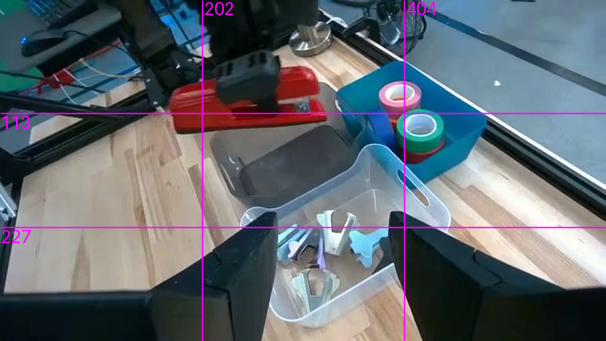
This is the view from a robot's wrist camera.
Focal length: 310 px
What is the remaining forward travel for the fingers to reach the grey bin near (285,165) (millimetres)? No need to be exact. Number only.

368

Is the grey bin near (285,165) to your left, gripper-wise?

Yes.

